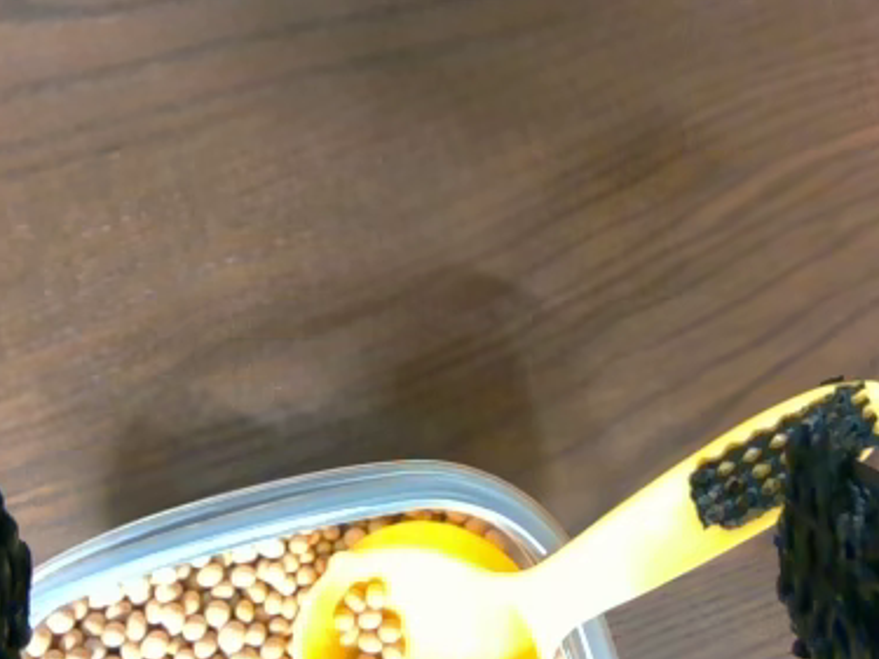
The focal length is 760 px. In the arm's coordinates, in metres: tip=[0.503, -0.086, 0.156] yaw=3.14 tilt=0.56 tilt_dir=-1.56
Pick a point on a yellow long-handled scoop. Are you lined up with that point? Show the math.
Yellow long-handled scoop: at (617, 540)
Going straight down, the gripper lands at: (379, 462)
Error right in the image: about 0.054 m
Error up in the image: about -0.015 m
Image right, in the arm's axes = (cos(yaw), sin(yaw)) = (cos(3.14), sin(3.14)) = (-1.000, 0.002)
Image up, in the arm's axes = (-sin(yaw), cos(yaw)) = (-0.002, -1.000)
Move = error right * image right + error up * image up = 0.054 * (-1.000, 0.002) + (-0.015) * (-0.002, -1.000) = (-0.054, 0.015) m
Goal = tip + move = (0.503, -0.086) + (-0.054, 0.015) = (0.449, -0.071) m
Distance to move = sqrt((-0.054)^2 + 0.015^2) = 0.056 m
Lined up (within 0.02 m)? 0.056 >= 0.02, so no
